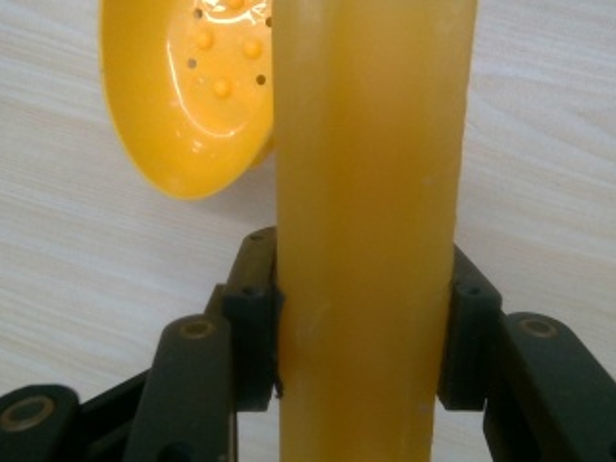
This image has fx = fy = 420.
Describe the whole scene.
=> A black two-jawed gripper is positioned around a long, waxy, yellow-orange bar. Beside the bar, at the upper left, is a shiny yellow dish with small holes and raised bumps. Both are seen against a pale surface with a wood-grain pattern.
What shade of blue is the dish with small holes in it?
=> It isn't blue; it's yellow.
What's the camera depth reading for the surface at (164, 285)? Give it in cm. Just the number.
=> 23.2
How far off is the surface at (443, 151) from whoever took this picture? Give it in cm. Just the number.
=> 6.9
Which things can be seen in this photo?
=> A yellow-orange bar, a yellow dish, black gripper jaws and a pale wood-grain surface.
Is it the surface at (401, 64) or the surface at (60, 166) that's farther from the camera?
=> surface at (60, 166)
